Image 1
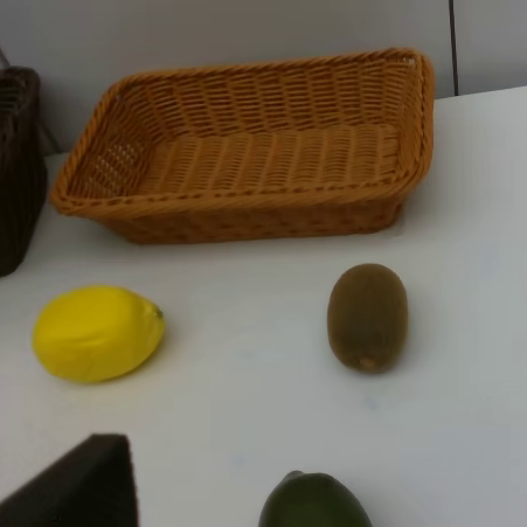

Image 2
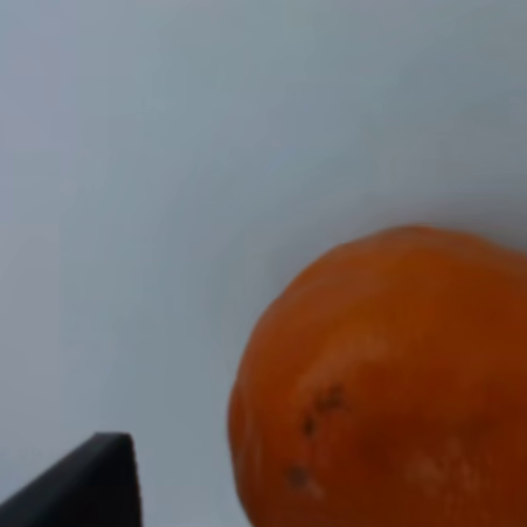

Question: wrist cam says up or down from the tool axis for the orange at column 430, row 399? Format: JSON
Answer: {"estimate": "up"}

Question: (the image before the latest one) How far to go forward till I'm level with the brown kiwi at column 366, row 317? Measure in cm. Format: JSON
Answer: {"estimate_cm": 30.3}

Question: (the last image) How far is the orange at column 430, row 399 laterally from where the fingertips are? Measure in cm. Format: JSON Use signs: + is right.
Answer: {"right_cm": 0.6}

